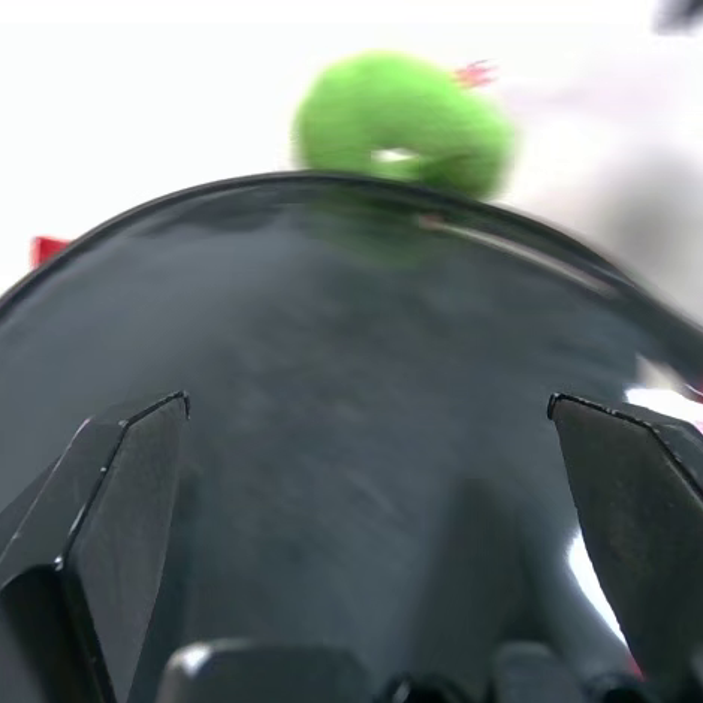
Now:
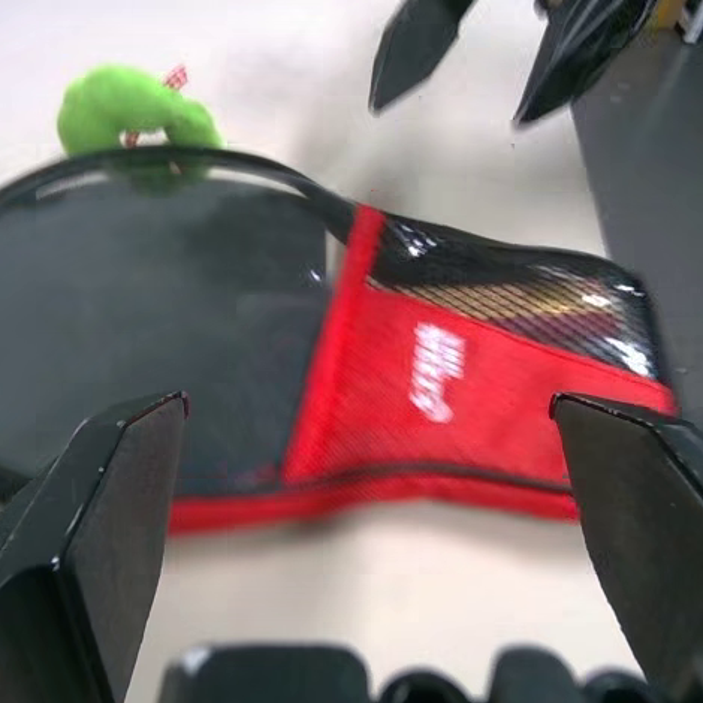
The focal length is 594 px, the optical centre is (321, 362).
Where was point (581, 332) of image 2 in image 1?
out of view
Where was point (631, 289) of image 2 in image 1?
out of view
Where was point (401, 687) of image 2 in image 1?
on the gripper
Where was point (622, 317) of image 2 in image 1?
out of view
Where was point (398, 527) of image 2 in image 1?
out of view
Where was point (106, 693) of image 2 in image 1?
on the gripper
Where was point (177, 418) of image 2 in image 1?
on the gripper
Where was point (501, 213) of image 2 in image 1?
out of view
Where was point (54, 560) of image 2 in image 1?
on the gripper
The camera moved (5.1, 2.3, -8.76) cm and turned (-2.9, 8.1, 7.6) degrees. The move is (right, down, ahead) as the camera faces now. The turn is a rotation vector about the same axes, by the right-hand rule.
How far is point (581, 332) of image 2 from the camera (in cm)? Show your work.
In image 1: out of view, so can't triangulate
Estimated depth ≈ 20.8 cm
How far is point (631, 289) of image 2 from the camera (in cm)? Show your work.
In image 1: out of view, so can't triangulate
Estimated depth ≈ 22.2 cm
